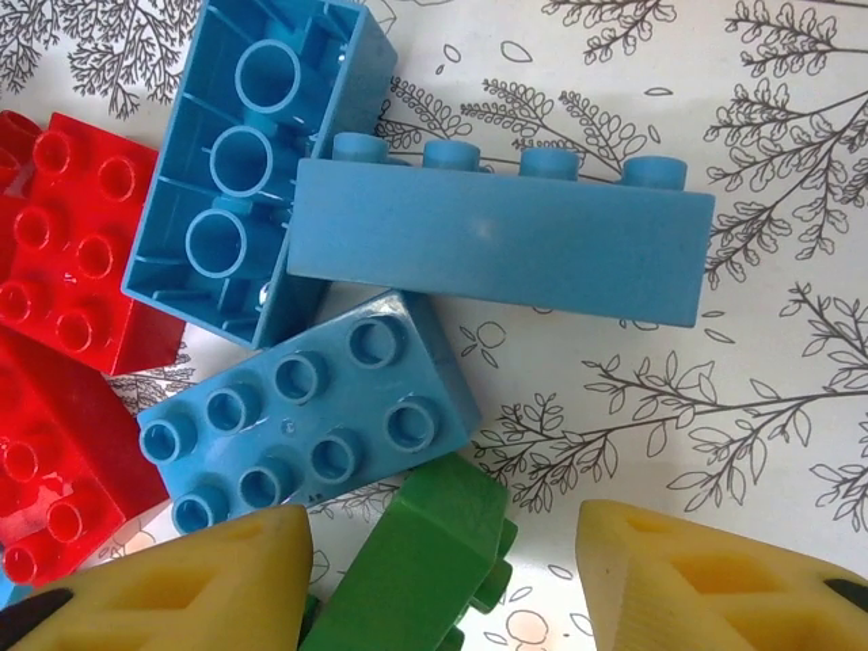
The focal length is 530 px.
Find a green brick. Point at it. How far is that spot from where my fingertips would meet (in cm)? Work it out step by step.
Where the fingertips would meet: pixel (444, 526), depth ≈ 9.3 cm
Green brick: pixel (421, 556), depth ≈ 8.4 cm
Ahead = object depth − fingertip depth = 8.4 − 9.3 = -0.9 cm
Right of the fingertips ≈ -0.4 cm
Down from the fingertips ≈ 0.1 cm
Distance = √(ahead² + right² + down²) = √((-0.9)² + (-0.4)² + 0.1²) = 1.0 cm
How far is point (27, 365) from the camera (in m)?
0.116
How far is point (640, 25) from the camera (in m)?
0.102
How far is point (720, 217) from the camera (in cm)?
10.1
